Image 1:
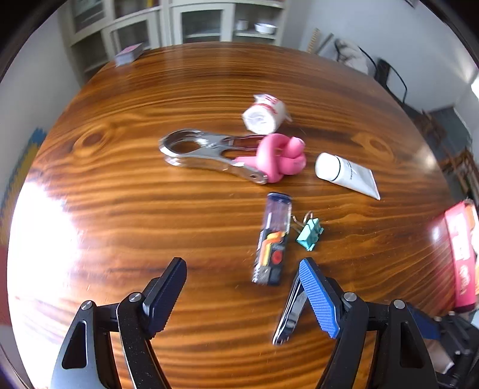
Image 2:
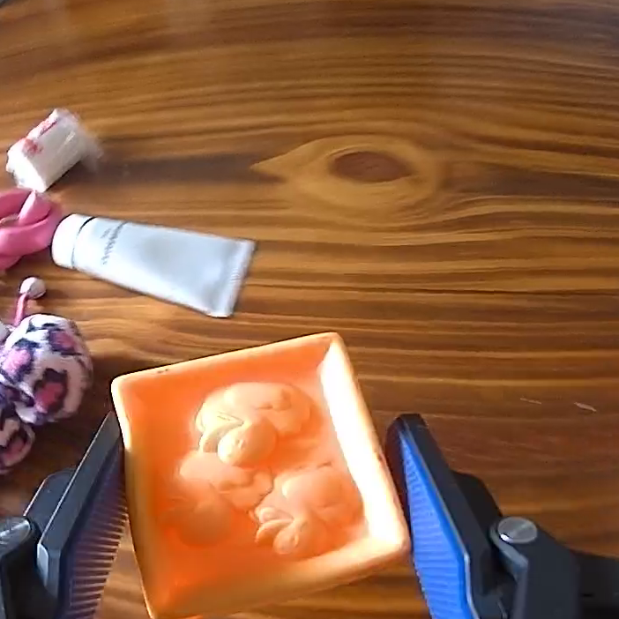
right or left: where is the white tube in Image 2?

left

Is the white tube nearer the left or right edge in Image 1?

right

